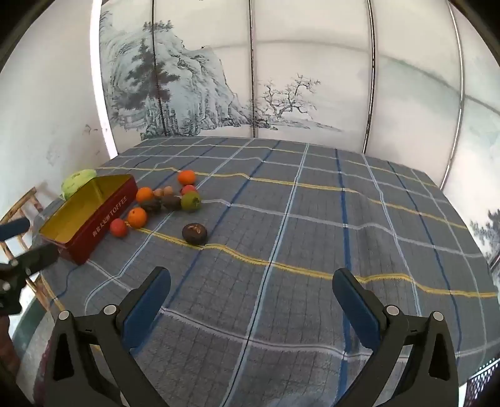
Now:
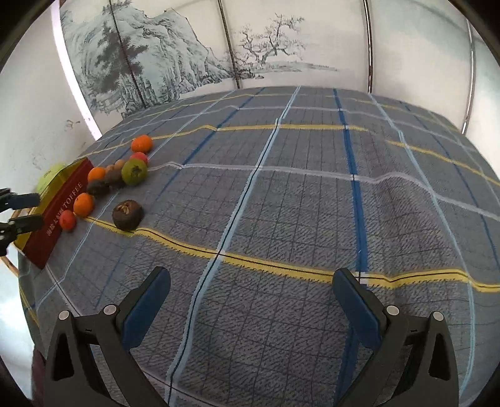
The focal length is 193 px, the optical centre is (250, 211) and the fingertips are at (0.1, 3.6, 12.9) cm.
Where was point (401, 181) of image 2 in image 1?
[373, 228]
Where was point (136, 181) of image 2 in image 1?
[193, 209]
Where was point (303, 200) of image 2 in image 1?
[316, 237]
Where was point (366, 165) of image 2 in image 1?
[353, 217]
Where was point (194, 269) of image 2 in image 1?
[257, 271]
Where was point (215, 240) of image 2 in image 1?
[267, 256]
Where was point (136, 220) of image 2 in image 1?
[205, 238]
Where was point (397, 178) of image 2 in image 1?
[371, 226]
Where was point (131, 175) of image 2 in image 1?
[191, 204]
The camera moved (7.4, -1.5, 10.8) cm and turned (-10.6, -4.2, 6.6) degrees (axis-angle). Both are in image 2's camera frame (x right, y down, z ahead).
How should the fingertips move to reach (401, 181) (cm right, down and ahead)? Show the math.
Match in image 1: (373, 228)
Lens distortion: too large to triangulate
Depth by eye ≈ 14.6 cm
Right of the camera ≈ 15.0 cm
Down from the camera ≈ -3.0 cm
From the fingertips = (right, down, depth) - fingertips = (15.0, -3.0, 14.6) - (0.1, 3.6, 12.9) = (14.9, -6.6, 1.7) cm
Between the fingers? no
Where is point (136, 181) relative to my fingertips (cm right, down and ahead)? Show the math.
Match in image 1: (193, 209)
Lens distortion: too large to triangulate
Depth by eye ≈ 22.6 cm
Right of the camera ≈ -15.3 cm
Down from the camera ≈ -4.1 cm
From the fingertips = (right, down, depth) - fingertips = (-15.3, -4.1, 22.6) - (0.1, 3.6, 12.9) = (-15.4, -7.7, 9.7) cm
Between the fingers? no
